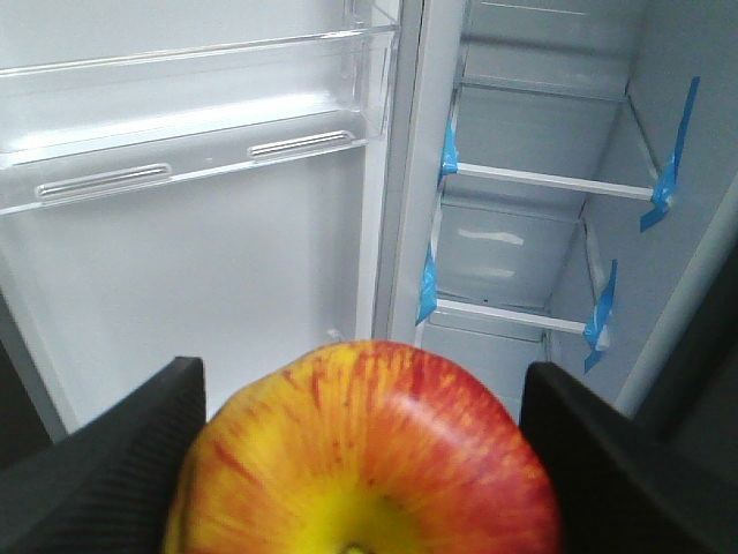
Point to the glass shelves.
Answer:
(554, 178)

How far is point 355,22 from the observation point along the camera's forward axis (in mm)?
421

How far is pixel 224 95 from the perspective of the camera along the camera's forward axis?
41.9 centimetres

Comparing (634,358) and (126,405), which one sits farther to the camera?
(634,358)

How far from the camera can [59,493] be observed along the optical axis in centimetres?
6.9

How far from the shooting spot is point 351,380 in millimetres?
97

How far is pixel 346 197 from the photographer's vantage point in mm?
522

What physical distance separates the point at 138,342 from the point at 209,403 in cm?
12.9

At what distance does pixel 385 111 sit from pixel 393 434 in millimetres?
353

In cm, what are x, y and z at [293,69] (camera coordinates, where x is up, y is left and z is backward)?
(14.2, 5.4, -43.5)

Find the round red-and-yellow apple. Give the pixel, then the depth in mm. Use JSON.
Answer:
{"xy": [363, 455], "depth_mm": 91}

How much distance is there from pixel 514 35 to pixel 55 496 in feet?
3.443

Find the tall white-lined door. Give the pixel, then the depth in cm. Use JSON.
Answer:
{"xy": [196, 254], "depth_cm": 50.2}

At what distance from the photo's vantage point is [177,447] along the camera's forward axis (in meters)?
0.101

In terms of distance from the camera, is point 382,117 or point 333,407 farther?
point 382,117

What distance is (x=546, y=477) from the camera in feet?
0.333

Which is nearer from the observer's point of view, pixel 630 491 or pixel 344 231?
pixel 630 491

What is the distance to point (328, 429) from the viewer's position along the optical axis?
9.2 cm

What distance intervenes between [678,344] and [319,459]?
72.0cm

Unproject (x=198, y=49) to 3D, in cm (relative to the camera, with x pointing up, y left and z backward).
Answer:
(14.5, 11.5, -40.0)
